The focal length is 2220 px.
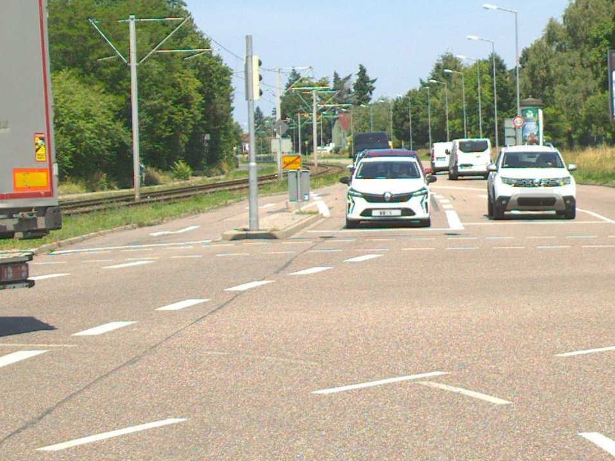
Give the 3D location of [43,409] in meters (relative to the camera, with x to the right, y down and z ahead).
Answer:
(-1.58, 1.07, 13.40)

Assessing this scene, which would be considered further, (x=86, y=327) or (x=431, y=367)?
(x=86, y=327)

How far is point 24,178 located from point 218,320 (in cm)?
291

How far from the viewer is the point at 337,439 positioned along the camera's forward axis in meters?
11.7

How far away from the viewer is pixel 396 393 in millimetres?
13901

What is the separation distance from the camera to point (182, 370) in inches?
619

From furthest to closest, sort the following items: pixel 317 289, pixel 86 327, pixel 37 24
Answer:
1. pixel 317 289
2. pixel 86 327
3. pixel 37 24

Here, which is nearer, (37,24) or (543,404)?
(543,404)

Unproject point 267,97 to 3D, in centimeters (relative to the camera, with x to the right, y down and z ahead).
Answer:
(-73, -239, 4030)

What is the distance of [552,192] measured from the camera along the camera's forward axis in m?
48.1

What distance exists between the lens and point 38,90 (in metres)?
18.7

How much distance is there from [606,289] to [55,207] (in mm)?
7173

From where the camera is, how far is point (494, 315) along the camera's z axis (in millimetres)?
20368

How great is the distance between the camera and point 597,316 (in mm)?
19776

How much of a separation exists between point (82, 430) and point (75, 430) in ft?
0.41

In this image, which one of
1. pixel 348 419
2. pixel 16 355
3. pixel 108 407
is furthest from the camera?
pixel 16 355

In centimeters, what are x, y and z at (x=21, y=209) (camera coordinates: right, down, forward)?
(-236, -18, 1841)

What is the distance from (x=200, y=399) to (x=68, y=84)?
5.93 m

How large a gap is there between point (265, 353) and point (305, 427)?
4.78 metres

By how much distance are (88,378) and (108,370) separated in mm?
612

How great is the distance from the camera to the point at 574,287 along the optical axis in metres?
23.9

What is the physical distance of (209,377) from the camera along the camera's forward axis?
49.5ft

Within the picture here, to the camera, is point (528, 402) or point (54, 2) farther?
point (54, 2)
